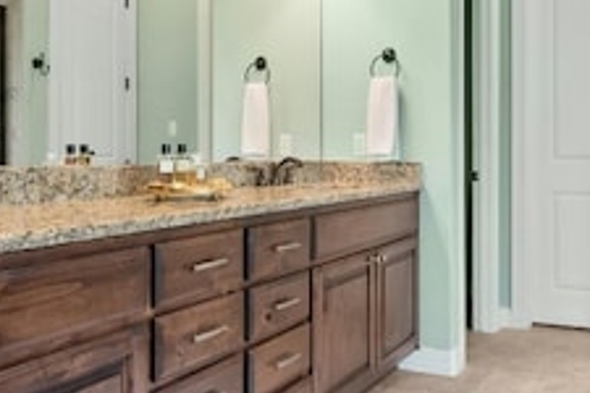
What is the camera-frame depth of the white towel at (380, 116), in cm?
310.9
